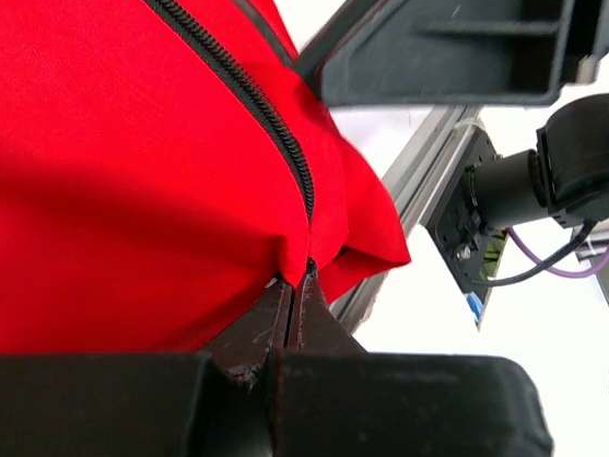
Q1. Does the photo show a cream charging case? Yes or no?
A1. no

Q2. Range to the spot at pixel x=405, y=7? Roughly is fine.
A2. Estimated at 131 mm.

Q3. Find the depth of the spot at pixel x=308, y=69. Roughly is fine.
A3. Maybe 143 mm.

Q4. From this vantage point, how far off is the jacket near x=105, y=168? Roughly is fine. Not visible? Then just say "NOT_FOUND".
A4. It's 123 mm away.

